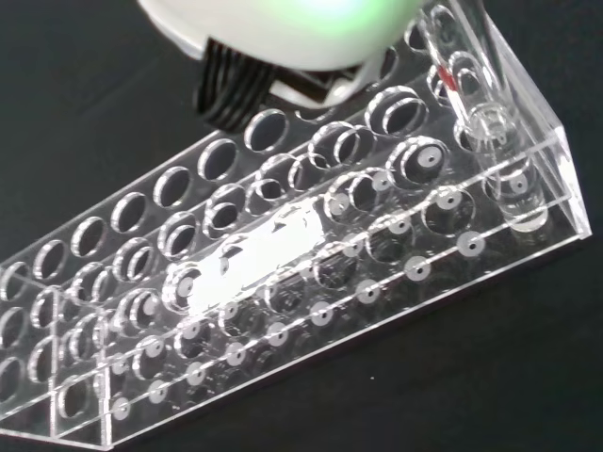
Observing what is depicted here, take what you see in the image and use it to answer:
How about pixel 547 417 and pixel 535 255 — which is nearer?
pixel 547 417

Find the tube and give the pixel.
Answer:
[476, 113]

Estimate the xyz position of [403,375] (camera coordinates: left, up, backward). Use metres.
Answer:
(-0.040, -0.060, -0.233)

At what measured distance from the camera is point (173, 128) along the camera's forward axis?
375mm

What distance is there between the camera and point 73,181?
40.5 centimetres

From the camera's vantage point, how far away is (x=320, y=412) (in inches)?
9.55

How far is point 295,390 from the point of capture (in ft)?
0.830

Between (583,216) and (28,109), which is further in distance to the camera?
(28,109)

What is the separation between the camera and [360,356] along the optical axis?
9.67 inches

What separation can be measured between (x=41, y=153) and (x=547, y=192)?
371mm

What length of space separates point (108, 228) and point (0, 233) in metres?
0.210

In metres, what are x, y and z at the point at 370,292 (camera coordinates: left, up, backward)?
(-0.029, -0.029, -0.254)

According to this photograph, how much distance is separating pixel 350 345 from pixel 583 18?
7.13 inches

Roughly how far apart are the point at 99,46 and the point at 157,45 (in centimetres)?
7.1

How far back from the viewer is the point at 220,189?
0.801 feet

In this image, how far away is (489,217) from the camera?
0.217 m

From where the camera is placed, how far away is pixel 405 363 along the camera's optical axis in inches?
9.25

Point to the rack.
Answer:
(284, 283)

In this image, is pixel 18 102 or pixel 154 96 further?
pixel 18 102
